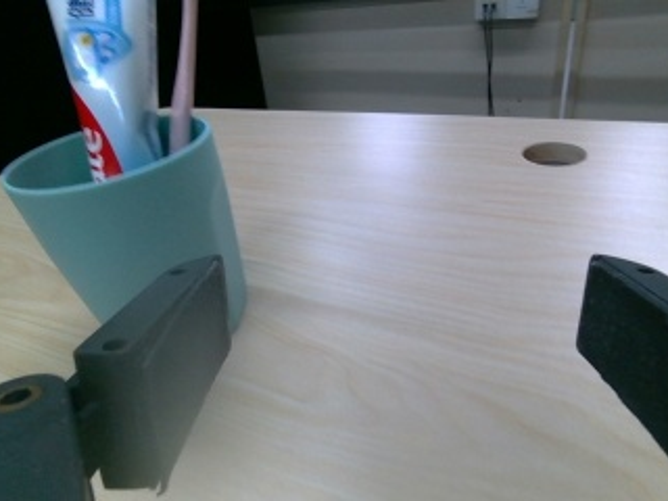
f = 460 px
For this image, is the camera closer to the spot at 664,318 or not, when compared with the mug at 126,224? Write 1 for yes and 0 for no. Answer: 1
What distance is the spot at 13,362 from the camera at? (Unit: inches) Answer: ~9.9 in.
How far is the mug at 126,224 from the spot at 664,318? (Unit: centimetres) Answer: ~17.3 cm.
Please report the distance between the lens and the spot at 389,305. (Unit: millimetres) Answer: ~239 mm.
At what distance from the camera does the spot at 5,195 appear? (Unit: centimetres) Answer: ~46.3 cm.
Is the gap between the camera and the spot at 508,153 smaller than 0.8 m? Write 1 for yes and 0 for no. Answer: 1
